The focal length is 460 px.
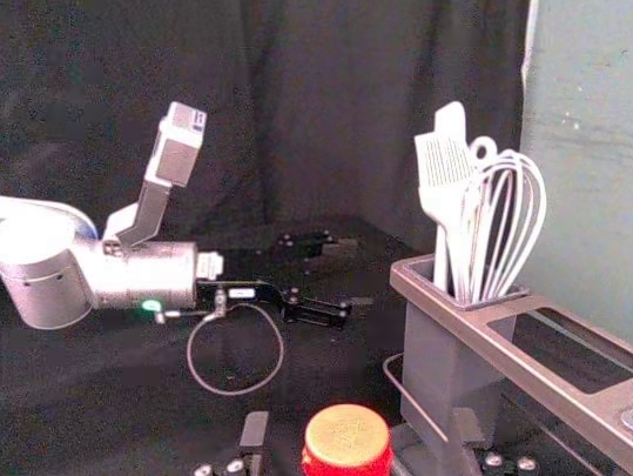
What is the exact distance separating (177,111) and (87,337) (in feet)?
1.059

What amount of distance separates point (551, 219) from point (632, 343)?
0.252 metres

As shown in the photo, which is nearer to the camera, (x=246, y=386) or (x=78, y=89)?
(x=246, y=386)

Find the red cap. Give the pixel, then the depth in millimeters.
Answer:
[348,461], 143 millimeters

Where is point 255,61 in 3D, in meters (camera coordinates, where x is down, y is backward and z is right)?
(-0.286, -0.763, -0.099)

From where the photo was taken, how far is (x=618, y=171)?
72.2 centimetres

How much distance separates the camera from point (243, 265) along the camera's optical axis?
1.341ft

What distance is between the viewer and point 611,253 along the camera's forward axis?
755 mm

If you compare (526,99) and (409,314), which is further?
(526,99)

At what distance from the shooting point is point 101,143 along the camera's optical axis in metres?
0.731

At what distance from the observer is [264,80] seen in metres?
0.785

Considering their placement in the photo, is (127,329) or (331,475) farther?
(127,329)

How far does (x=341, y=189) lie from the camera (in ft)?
2.960

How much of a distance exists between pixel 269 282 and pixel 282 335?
0.137 metres

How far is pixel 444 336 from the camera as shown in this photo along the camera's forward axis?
0.899ft

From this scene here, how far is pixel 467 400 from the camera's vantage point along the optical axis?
28.1cm

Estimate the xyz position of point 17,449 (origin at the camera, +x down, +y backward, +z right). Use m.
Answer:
(0.167, -0.361, -0.236)

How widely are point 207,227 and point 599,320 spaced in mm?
716
